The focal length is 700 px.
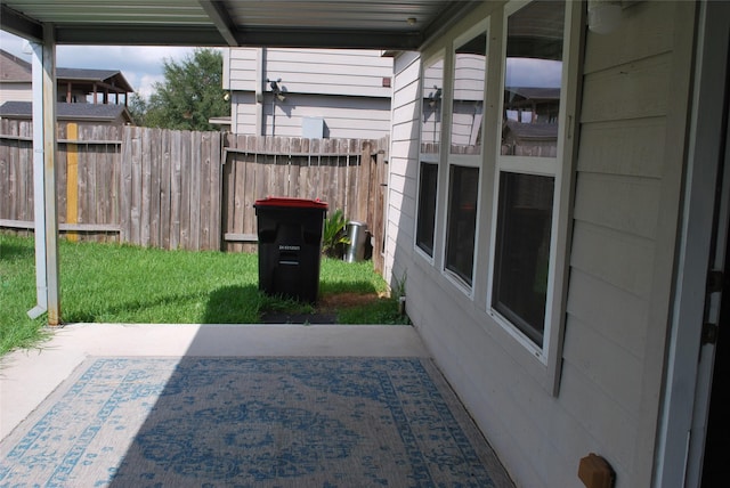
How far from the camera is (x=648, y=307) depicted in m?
2.04

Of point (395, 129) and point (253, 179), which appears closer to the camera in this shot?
point (395, 129)

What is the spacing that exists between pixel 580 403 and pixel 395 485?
44.0 inches

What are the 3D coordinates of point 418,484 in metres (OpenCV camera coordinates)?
(0.25, 1.12, 3.28)

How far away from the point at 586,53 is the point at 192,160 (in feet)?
25.9

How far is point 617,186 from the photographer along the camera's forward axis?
2.27 metres

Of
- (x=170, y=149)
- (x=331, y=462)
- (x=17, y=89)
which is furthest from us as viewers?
(x=17, y=89)

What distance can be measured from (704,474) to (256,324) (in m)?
4.64

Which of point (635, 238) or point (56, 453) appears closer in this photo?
point (635, 238)

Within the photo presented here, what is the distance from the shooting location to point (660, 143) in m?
2.01

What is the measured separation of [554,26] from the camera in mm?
2859

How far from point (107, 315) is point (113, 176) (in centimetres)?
417

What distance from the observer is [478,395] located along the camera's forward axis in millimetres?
3934

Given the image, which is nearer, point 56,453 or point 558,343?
point 558,343

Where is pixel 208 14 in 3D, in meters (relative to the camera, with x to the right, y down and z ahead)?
(-1.07, -1.56, 4.76)

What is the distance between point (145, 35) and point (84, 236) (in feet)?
16.7

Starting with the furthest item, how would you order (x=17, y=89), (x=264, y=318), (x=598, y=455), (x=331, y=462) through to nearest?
(x=17, y=89)
(x=264, y=318)
(x=331, y=462)
(x=598, y=455)

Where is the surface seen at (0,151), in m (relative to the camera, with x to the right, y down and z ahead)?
(-5.22, -1.33, 10.02)

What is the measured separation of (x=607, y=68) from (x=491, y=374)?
185cm

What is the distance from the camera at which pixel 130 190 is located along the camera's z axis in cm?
977

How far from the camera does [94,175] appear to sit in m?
9.87

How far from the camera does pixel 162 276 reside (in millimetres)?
7863

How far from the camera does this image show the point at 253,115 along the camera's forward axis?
12.7m
